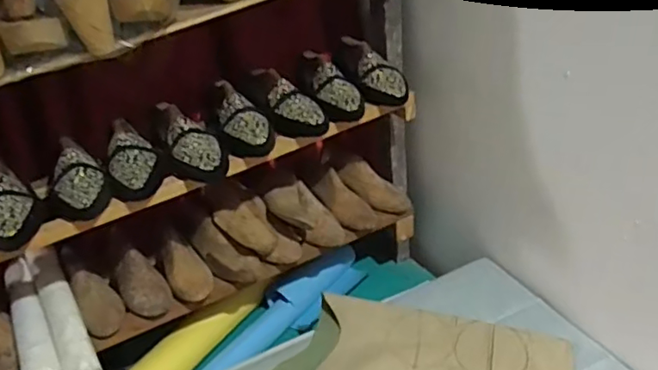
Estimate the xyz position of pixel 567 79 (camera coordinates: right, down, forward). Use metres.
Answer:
(0.336, -0.149, 0.842)

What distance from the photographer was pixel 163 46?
1.09m

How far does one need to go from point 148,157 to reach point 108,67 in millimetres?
262

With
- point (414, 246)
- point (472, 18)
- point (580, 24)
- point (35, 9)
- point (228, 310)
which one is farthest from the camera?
point (414, 246)

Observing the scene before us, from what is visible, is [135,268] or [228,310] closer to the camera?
[135,268]

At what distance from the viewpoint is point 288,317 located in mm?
1231

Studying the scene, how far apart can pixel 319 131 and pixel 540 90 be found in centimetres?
34.7

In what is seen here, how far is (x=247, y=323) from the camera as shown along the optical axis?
1219mm

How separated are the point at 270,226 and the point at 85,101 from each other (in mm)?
405

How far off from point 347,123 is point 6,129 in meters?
0.59

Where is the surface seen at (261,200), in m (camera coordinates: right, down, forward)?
(-0.130, 0.029, 1.150)

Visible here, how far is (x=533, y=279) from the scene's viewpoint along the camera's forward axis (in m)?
1.06

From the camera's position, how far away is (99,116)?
3.603 ft

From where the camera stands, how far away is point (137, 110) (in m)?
1.11

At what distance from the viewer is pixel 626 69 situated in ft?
2.58

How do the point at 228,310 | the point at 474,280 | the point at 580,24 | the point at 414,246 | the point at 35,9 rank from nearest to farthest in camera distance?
the point at 35,9 → the point at 580,24 → the point at 474,280 → the point at 228,310 → the point at 414,246

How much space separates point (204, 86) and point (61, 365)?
0.55 metres

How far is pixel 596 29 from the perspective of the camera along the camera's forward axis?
0.79 meters

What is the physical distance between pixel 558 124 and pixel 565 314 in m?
0.32

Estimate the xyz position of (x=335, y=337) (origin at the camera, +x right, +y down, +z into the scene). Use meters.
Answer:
(0.011, 0.255, 0.994)

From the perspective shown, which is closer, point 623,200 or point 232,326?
point 623,200

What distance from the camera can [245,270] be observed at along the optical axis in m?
1.05

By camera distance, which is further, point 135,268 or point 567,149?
point 135,268
